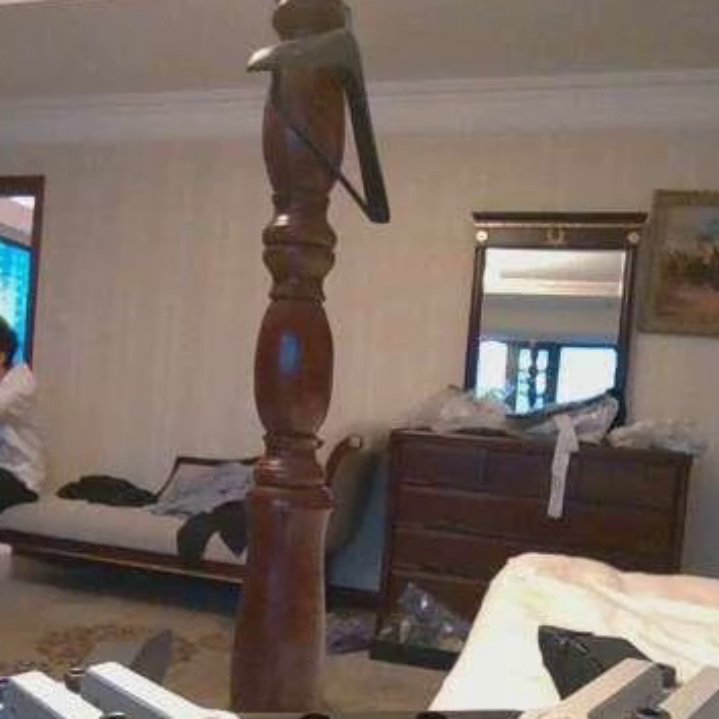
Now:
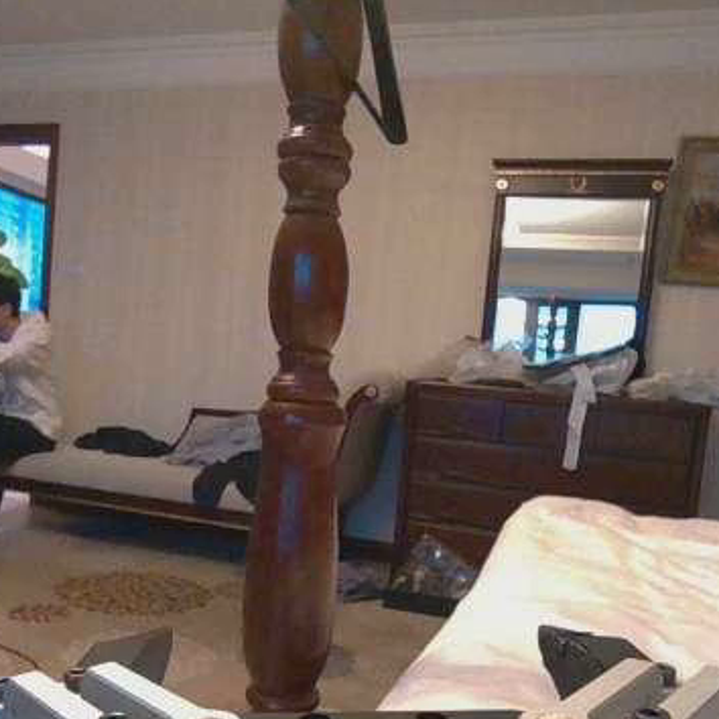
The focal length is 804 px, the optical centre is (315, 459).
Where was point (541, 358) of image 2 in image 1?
[523, 404]
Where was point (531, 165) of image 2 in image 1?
[509, 218]
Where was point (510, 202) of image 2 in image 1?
[490, 253]
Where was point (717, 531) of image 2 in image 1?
[703, 589]
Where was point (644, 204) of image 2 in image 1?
[621, 254]
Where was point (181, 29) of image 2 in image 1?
[166, 86]
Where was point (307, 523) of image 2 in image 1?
[294, 607]
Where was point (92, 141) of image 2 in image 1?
[78, 193]
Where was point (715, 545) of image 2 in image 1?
[702, 605]
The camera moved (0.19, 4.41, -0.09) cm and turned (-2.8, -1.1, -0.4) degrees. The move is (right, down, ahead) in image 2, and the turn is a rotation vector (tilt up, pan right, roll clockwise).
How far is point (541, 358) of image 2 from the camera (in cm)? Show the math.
In image 1: (523, 404)
Lens distortion: small
With the camera's turn undone = (523, 404) rotated by (2.8, 1.1, 0.4) degrees = (541, 365)
Parallax in y = 365 − 358 = 7 px, too small to triangulate
Depth ≈ 365.0 cm
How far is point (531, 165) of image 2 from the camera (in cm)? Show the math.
In image 1: (509, 218)
Lens distortion: small
With the camera's turn undone = (509, 218) rotated by (2.8, 1.1, 0.4) degrees = (531, 175)
Parallax in y = 175 − 165 = 10 px
Pixels from centre = 175 − 459 = -284 px
Depth = (focal length × move down − pixels from centre × move ahead) ÷ parallax = (804 × 4.41 − (-284) × (-0.09)) ÷ 10 = (3545.64 − 25.56) ÷ 10 = 3520.08 ÷ 10 = 352.0 cm
